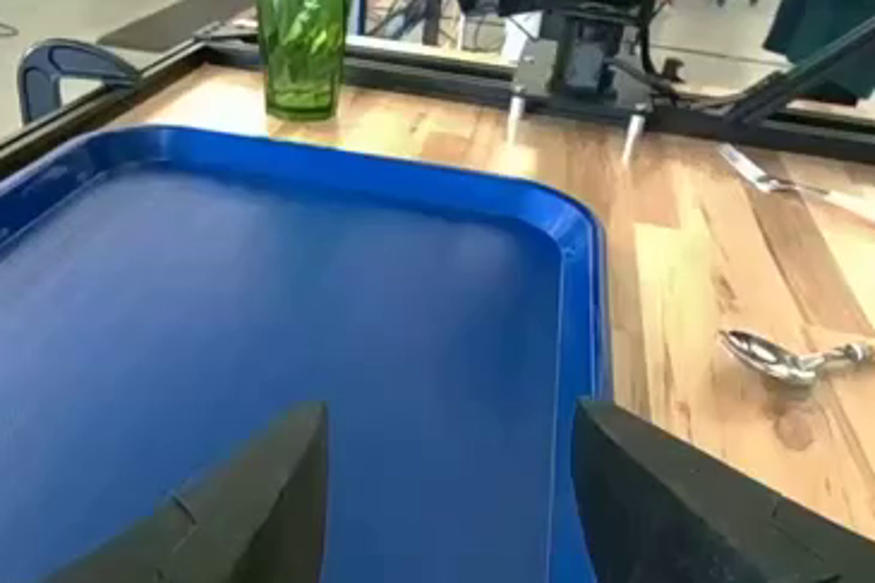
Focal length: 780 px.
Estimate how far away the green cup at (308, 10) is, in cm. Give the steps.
True span ≈ 7.4 cm
Endpoints: (257, 10), (348, 10)
Apparent span = 348 - 257 = 91 px
Depth = focal length · true span / apparent span = 780 · 7.4 / 91 = 63.4 cm
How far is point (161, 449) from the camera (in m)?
0.317
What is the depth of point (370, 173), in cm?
54.2
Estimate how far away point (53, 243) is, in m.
0.451
